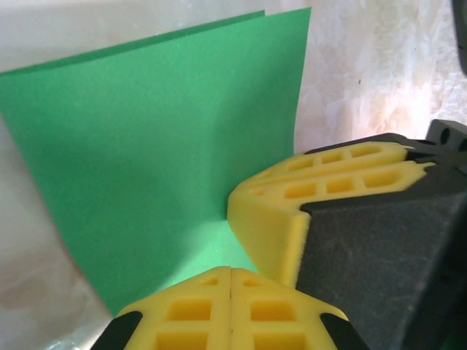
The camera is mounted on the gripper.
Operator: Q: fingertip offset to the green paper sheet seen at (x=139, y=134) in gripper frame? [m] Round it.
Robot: left: 0.03, up: 0.05, forward: 0.01
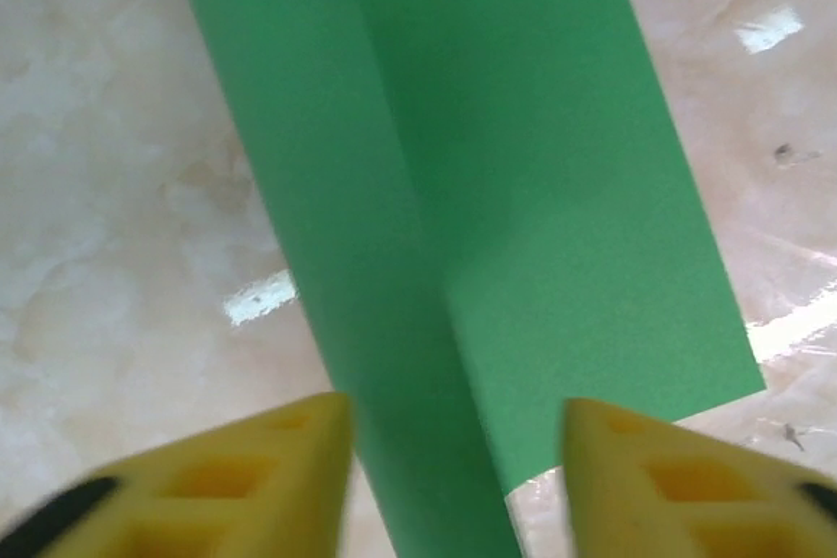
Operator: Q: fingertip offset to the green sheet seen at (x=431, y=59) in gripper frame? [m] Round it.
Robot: left: 0.01, up: 0.04, forward: 0.09
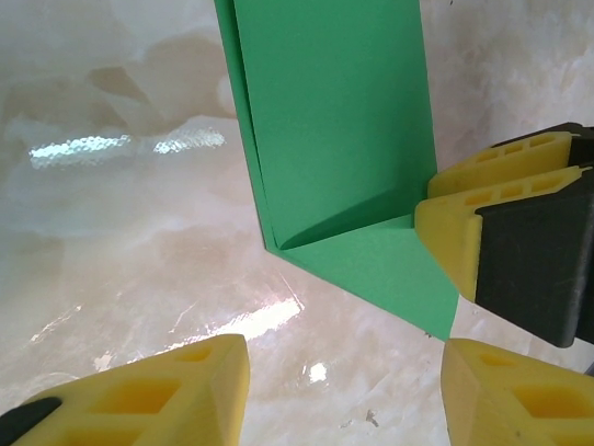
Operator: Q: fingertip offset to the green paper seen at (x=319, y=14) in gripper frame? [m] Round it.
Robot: left: 0.01, up: 0.06, forward: 0.10
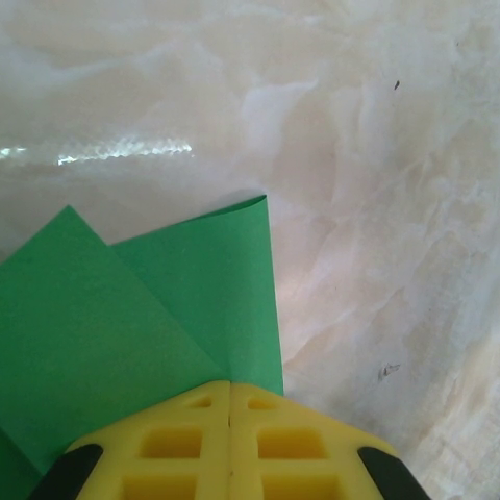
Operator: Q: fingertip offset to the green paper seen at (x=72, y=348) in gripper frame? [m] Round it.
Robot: left: 0.03, up: 0.03, back: 0.02
